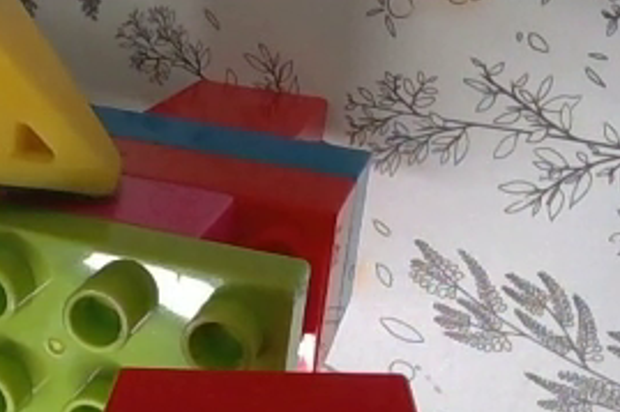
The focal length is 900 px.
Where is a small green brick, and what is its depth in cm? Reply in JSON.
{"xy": [3, 314], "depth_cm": 11.9}
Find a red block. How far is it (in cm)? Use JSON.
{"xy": [220, 104], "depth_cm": 20.4}
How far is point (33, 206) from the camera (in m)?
0.126
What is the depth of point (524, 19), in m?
0.194
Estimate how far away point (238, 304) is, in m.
0.113
